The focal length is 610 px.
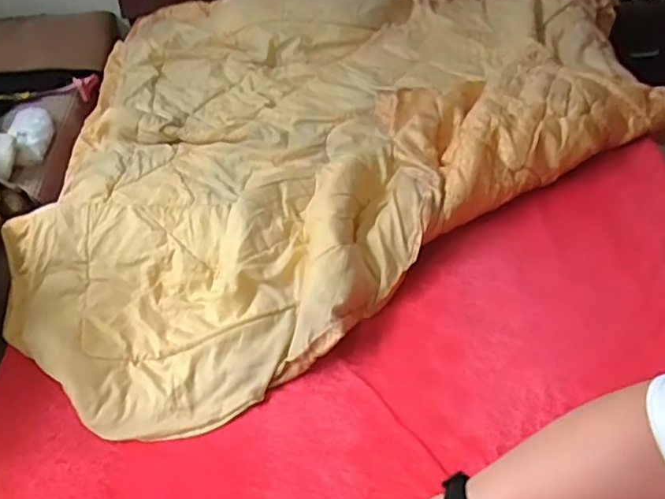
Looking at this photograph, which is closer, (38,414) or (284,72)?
(38,414)

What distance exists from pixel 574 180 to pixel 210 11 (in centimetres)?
144.1

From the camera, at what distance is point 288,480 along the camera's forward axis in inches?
41.59

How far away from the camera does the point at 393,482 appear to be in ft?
3.45

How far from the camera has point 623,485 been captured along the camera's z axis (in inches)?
18.04

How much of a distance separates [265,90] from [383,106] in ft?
1.30

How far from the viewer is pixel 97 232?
1395mm

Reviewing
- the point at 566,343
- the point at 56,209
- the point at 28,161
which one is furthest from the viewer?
the point at 28,161

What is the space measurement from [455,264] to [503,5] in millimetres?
1266

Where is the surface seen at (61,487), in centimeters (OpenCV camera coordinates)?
(-47.3, 41.5, 104.6)

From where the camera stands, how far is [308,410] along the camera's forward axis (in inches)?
45.05

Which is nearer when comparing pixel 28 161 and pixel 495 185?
pixel 495 185

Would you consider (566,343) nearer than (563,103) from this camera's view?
Yes

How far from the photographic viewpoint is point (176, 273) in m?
1.35

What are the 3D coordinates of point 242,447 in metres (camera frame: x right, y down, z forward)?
(-0.164, 0.357, 1.101)

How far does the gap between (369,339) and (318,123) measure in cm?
75.4

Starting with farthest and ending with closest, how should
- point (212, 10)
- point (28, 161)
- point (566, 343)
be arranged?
point (212, 10), point (28, 161), point (566, 343)

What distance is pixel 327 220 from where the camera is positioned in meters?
1.32

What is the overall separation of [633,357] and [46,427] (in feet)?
3.75

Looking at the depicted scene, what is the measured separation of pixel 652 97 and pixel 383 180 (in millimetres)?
765

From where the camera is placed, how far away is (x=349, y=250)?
1.26 metres

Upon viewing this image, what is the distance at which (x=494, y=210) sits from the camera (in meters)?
1.41

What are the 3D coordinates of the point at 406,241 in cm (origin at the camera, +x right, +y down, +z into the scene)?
(15.7, -1.7, 133.2)
